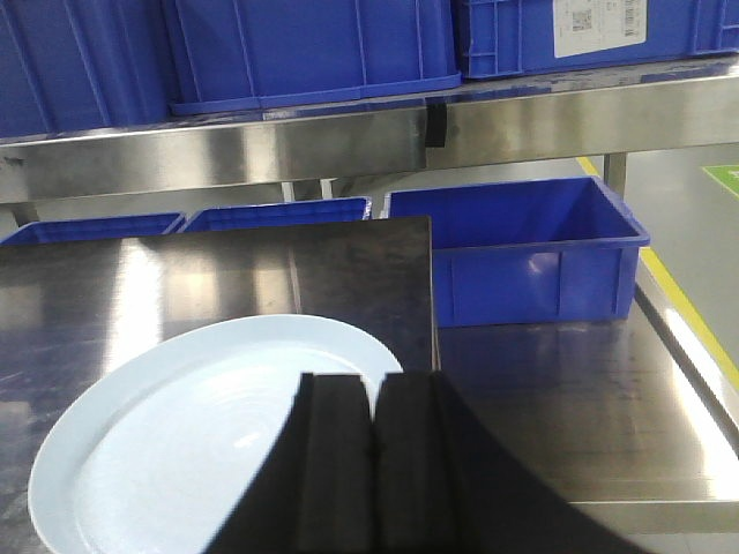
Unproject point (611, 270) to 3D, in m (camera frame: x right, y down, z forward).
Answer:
(0.436, 0.023, 1.050)

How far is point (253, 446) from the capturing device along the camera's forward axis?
29.9 cm

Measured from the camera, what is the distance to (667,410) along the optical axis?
86.1 centimetres

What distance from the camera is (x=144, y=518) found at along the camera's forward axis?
0.266 metres

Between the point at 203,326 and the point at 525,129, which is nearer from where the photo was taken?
the point at 203,326

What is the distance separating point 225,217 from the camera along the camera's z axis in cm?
134.7

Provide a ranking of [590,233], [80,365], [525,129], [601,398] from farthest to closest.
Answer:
[590,233] → [601,398] → [525,129] → [80,365]

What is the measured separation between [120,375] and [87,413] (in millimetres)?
28

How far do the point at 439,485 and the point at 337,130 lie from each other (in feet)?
1.542

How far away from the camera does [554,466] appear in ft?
2.586

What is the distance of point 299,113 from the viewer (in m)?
0.555

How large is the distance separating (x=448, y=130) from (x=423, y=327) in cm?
21.6

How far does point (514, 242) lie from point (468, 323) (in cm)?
27.7

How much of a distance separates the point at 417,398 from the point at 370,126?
445 millimetres

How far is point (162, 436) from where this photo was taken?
306 millimetres

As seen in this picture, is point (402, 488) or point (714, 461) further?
point (714, 461)

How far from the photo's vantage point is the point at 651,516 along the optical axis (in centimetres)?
71.3

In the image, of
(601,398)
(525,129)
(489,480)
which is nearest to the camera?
(489,480)

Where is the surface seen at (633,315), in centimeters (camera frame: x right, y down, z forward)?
(49.6, 11.0, 109.6)

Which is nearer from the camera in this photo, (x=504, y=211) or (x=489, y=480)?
(x=489, y=480)

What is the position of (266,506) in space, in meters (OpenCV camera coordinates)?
(-0.014, 0.034, 0.079)

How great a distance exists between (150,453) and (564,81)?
48.4 centimetres

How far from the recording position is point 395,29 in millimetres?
596
